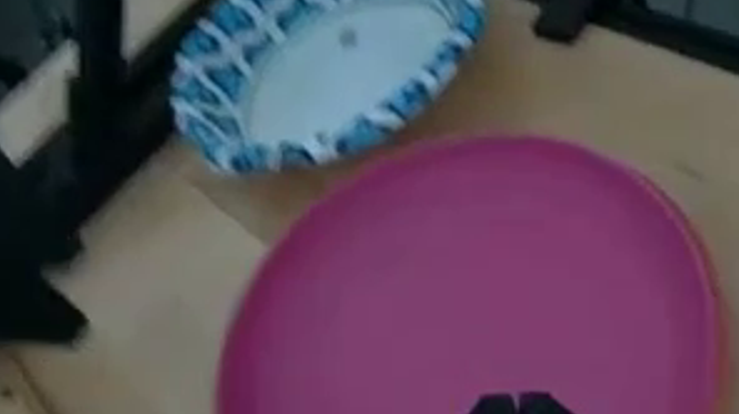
> What's the distance to the point at x=338, y=198 from the camera position, in meters? Round it. Format: JSON
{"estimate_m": 0.38}
> How far into the scene is the point at x=263, y=193, counting from the camera, in meters? Round it. Format: JSON
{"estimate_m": 0.46}
> Find the difference in distance from the camera, the point at x=86, y=183 versus the point at x=585, y=96. (Unit: meters) Round it. Format: JSON
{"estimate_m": 0.11}
> Let me know the depth of the point at x=353, y=350. (Unit: meters) Round it. Format: JSON
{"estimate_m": 0.34}
> Tell me the distance from the camera to the point at x=208, y=63. (Unit: meters) Round it. Format: JSON
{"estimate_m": 0.49}
> Less than 0.17 m between the lens and the point at x=550, y=317? Format: JSON
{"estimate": false}
